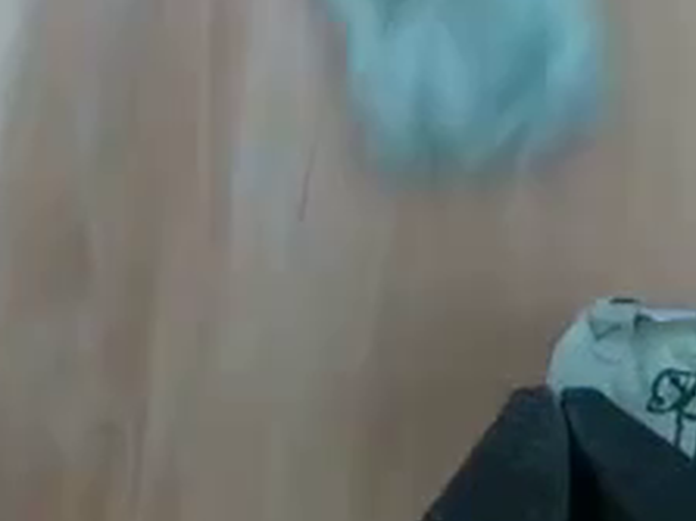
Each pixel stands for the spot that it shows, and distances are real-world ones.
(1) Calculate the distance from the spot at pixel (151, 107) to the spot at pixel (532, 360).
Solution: Around 2.2 inches, point to point.
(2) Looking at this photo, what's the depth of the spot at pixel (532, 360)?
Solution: It's 5.1 inches away.
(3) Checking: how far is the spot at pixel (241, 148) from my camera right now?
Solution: The spot at pixel (241, 148) sits about 4.9 inches away.
